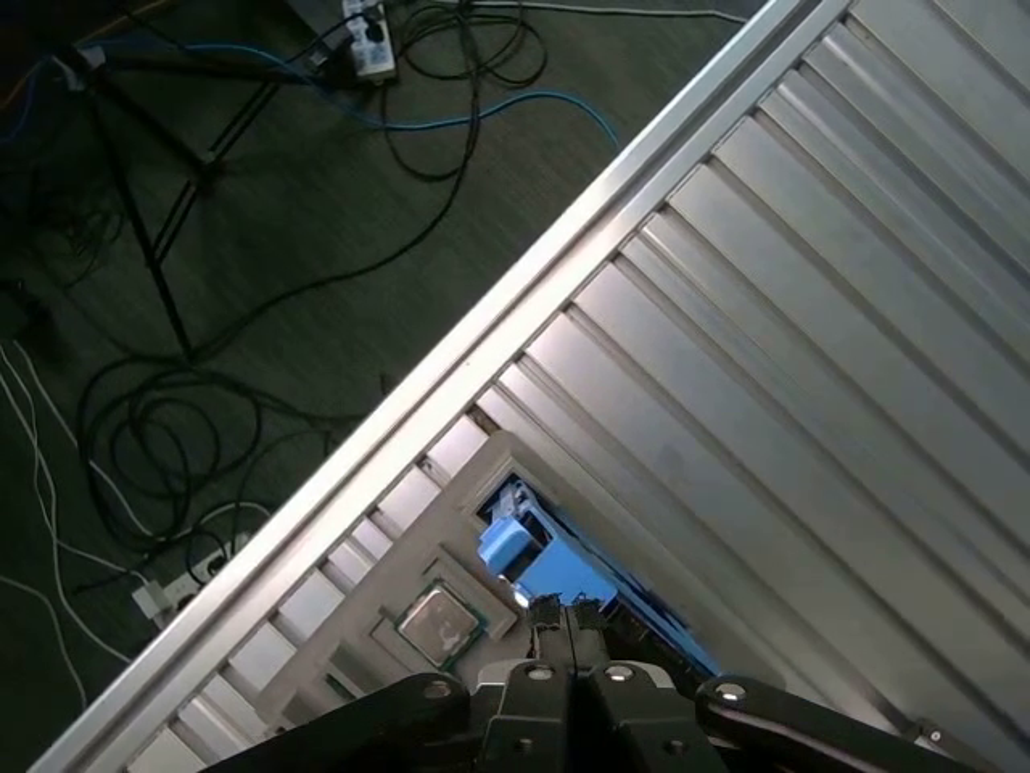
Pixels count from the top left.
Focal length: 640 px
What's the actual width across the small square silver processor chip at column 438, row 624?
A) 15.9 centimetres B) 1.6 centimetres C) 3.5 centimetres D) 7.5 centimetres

C)

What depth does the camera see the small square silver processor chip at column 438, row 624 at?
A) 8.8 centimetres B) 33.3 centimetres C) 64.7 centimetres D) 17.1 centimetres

B)

